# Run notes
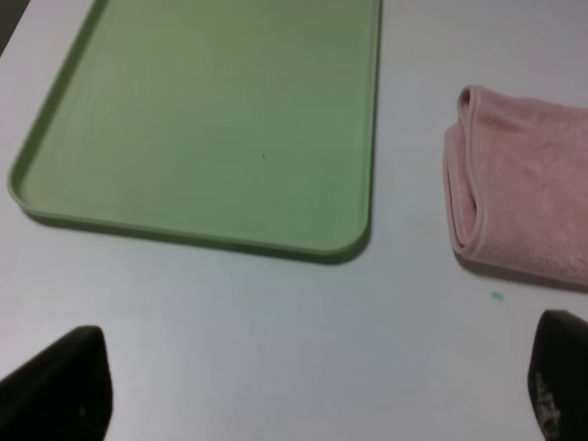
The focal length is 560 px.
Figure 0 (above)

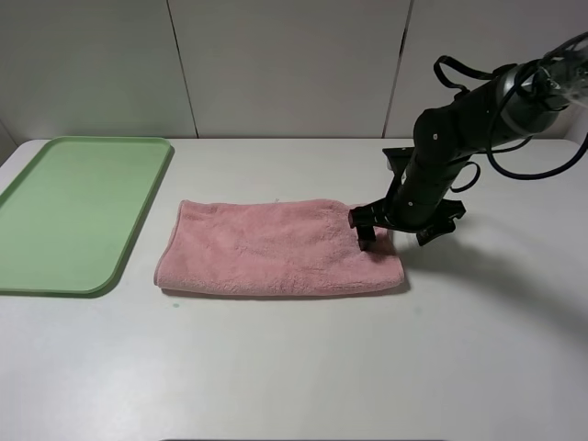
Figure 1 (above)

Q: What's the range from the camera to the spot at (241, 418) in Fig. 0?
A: Maybe 33.2 centimetres.
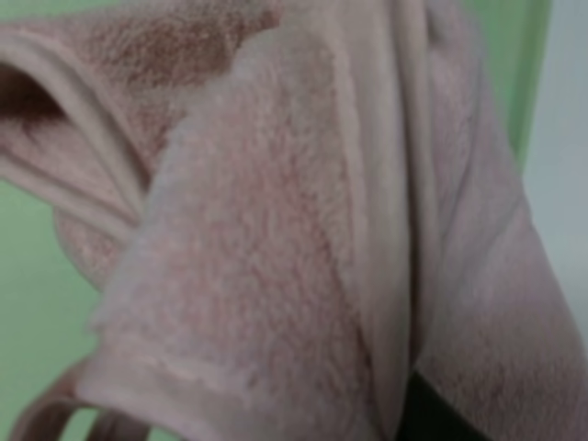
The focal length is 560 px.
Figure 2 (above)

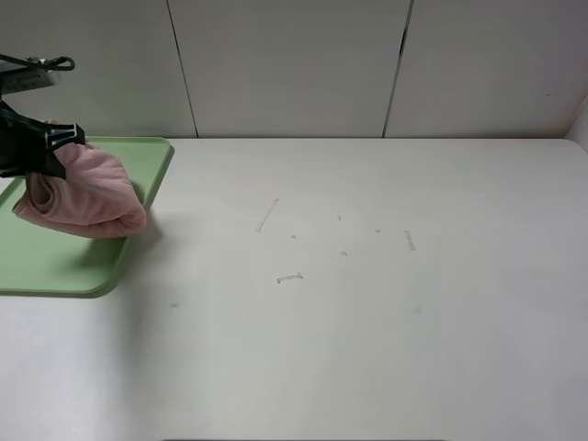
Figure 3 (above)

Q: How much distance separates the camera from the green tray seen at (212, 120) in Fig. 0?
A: It's 45.2 centimetres away.
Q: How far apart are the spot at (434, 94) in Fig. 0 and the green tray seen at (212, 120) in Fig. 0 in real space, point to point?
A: ~19.5 centimetres
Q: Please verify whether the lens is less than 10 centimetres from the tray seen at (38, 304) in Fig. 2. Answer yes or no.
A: no
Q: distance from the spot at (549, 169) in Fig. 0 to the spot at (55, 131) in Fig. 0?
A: I'd say 38.1 centimetres.
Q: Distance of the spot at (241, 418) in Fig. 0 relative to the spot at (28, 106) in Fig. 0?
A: 30.1 centimetres or so.
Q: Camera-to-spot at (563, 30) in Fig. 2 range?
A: Estimated at 24.8 centimetres.
